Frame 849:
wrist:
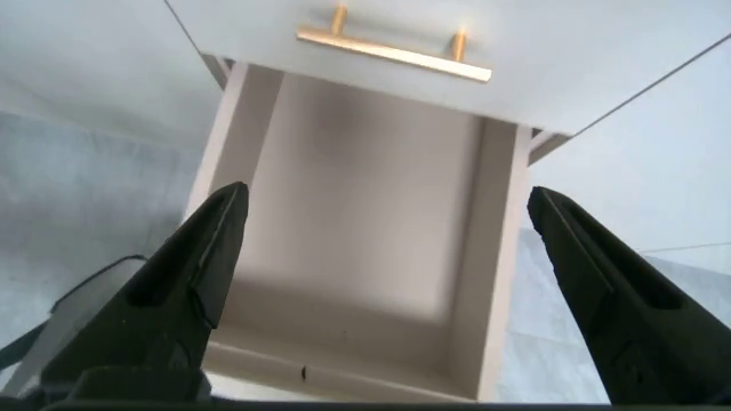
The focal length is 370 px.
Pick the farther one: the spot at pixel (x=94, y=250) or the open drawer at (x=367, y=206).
The spot at pixel (x=94, y=250) is deeper.
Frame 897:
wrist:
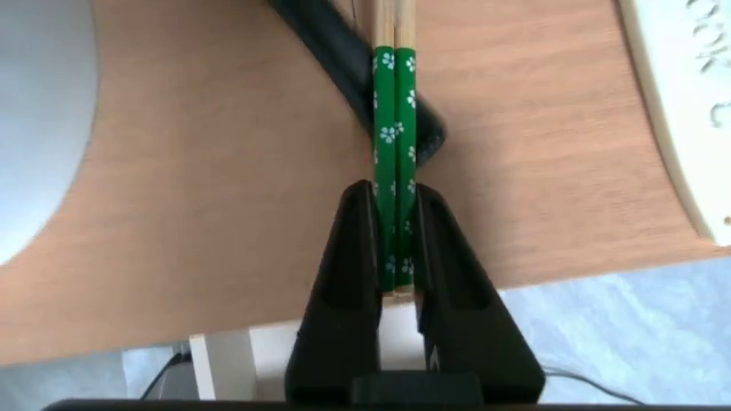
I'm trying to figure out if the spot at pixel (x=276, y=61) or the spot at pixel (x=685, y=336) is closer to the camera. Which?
Should be the spot at pixel (x=276, y=61).
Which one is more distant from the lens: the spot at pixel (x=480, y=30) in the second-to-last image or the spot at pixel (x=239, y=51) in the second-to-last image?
The spot at pixel (x=239, y=51) in the second-to-last image is more distant.
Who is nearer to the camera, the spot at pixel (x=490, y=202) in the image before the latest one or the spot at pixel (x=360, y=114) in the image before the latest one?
The spot at pixel (x=490, y=202) in the image before the latest one, I think.
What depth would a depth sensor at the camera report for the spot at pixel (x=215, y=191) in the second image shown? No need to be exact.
Depth: 16 cm.
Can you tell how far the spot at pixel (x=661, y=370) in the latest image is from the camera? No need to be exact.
It's about 92 cm away.
